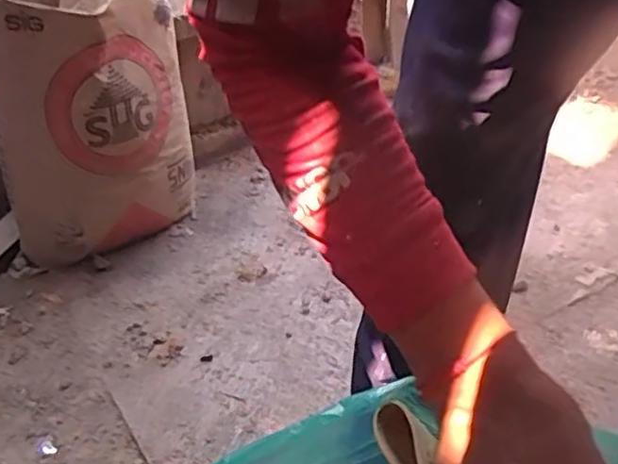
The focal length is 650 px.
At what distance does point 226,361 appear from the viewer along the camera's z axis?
99.4 centimetres

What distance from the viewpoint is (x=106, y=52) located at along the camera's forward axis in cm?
101.6

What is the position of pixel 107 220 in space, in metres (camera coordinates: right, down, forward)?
(-0.361, -0.019, 1.167)

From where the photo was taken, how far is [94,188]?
44.51 inches

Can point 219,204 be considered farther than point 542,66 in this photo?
Yes

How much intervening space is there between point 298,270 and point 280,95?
83.7 cm

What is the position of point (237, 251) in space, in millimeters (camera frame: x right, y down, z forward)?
(-136, 39, 1237)

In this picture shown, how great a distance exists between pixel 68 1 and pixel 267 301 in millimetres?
557

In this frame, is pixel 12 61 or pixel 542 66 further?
pixel 12 61

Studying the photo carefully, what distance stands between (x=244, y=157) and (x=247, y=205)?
0.644 ft

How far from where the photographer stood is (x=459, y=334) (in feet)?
1.101

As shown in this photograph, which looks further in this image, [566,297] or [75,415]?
[566,297]

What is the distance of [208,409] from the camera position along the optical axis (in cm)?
89.8

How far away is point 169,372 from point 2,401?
24.1cm

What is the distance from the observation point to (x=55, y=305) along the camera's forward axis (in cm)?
110.6

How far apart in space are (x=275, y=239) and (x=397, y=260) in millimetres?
920

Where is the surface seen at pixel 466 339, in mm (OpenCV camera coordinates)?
(81, 56, 335)

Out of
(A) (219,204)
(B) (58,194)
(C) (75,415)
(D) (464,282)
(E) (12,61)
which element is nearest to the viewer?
(D) (464,282)

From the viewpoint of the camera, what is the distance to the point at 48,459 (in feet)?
2.767

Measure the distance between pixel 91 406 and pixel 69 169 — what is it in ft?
1.330

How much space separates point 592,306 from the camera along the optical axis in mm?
1078

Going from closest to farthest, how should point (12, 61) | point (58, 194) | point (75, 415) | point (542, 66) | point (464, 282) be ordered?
point (464, 282) → point (542, 66) → point (75, 415) → point (12, 61) → point (58, 194)

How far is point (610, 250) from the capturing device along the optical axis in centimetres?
117.7
